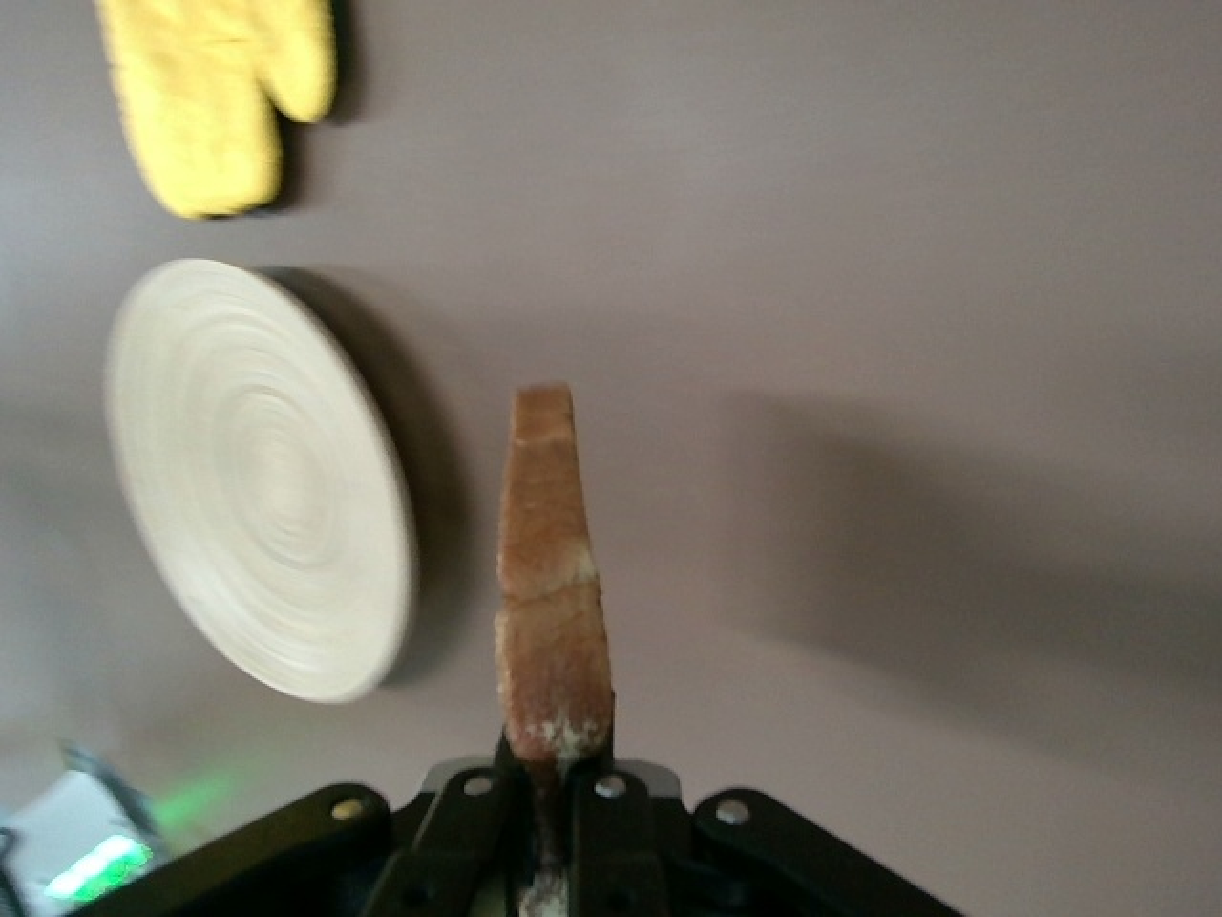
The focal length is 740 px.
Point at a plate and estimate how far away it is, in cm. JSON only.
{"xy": [260, 476], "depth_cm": 50.4}
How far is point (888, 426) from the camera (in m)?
0.295
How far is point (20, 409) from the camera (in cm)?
72.0
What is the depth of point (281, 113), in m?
0.424
